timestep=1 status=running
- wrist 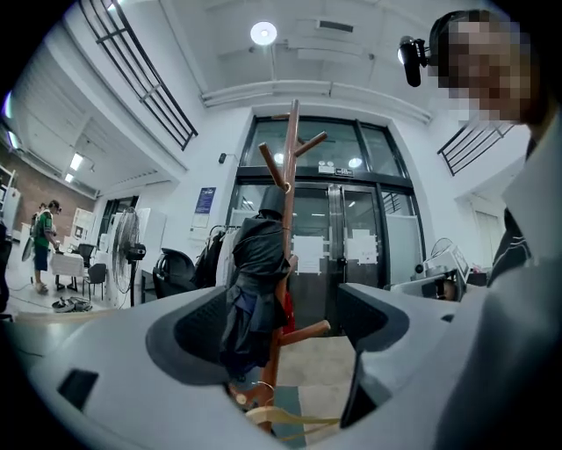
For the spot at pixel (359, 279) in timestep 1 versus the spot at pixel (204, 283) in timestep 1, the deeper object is the spot at pixel (359, 279) in timestep 1.
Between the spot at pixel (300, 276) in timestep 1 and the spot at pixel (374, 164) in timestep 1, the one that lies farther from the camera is the spot at pixel (374, 164) in timestep 1.
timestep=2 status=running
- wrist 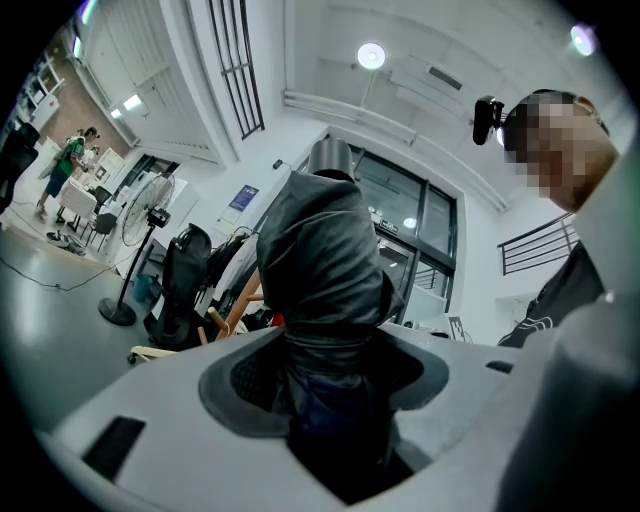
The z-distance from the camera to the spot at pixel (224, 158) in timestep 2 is 6.5 ft.
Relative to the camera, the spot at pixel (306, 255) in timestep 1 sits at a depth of 6.0 ft.
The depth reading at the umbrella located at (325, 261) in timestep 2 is 0.3 ft.
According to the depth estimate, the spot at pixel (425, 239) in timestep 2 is 8.2 ft from the camera.
